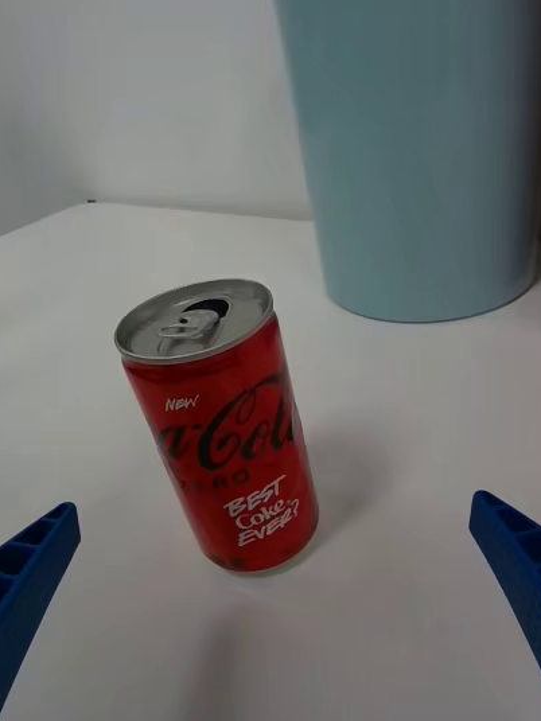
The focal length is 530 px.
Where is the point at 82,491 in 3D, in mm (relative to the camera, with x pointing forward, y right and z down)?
(264, -94, 66)

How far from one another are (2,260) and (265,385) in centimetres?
60.7

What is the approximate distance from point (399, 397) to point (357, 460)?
1.98 inches

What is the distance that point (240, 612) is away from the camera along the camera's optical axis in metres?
0.192

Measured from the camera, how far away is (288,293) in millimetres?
408

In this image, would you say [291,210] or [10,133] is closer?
[291,210]

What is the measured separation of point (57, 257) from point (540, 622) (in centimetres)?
61.7

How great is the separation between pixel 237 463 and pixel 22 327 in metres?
0.357

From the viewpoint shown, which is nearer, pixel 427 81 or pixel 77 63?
pixel 427 81

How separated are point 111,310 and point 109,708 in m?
0.331

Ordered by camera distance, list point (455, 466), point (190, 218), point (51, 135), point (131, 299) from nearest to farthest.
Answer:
point (455, 466) → point (131, 299) → point (190, 218) → point (51, 135)

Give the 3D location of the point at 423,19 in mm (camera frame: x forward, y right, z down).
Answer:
(242, 70, -158)

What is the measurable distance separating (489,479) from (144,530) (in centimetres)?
15.1

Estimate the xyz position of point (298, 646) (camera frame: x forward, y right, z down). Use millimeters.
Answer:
(178, 9, 97)

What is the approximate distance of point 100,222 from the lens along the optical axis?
0.707 meters

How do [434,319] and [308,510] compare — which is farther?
[434,319]

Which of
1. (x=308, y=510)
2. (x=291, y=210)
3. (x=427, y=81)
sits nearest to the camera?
(x=308, y=510)

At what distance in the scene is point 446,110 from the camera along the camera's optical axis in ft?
0.866

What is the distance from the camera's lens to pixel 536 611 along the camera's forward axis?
10.1 cm

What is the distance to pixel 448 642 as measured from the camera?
0.553 feet

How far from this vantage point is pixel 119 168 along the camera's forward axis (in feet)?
2.407

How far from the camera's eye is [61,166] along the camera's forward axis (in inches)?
32.90

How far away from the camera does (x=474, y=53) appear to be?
249mm
